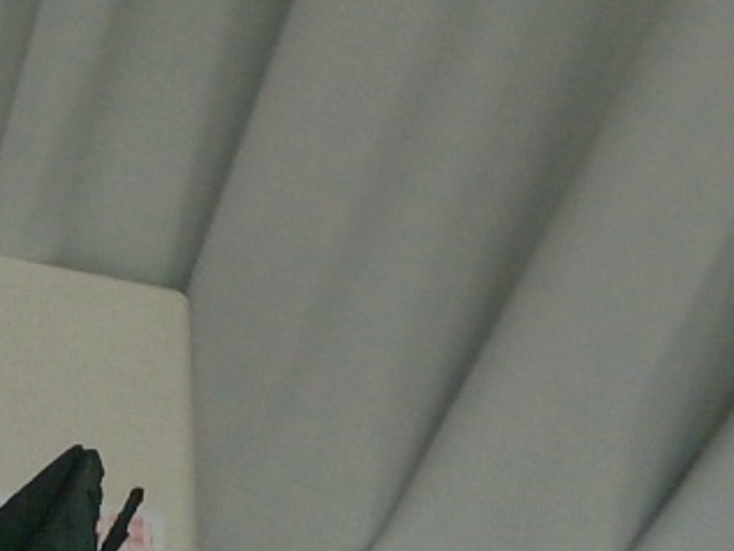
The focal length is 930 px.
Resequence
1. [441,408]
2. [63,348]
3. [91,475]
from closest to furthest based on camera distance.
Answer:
1. [91,475]
2. [63,348]
3. [441,408]

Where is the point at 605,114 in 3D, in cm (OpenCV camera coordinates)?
(11.2, -7.6, 43.3)

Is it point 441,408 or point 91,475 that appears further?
point 441,408

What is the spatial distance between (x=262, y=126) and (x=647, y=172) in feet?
0.59

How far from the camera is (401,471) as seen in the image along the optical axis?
54.4 centimetres

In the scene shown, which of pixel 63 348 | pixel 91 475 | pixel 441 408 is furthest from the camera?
pixel 441 408

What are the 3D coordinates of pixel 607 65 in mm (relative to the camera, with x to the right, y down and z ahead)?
(115, -100, 437)

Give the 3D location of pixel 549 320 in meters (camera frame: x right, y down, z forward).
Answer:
(0.093, 0.023, 0.470)

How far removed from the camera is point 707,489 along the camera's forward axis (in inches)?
22.24

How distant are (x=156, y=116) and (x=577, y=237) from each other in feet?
0.68

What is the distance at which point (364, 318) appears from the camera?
48.0 cm

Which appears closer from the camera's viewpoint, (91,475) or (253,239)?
(91,475)

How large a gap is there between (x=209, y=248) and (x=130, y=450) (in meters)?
0.13

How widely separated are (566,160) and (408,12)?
0.380ft

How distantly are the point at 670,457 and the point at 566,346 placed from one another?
0.478ft

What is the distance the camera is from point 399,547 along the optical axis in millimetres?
566

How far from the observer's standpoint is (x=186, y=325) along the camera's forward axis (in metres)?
0.43

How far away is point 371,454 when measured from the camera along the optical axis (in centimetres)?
53.3

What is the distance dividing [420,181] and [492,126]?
0.142ft

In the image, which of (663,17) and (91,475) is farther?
(663,17)

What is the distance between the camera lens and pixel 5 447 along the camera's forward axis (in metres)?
0.31

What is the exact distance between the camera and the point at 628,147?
427 millimetres

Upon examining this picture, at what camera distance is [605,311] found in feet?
1.54
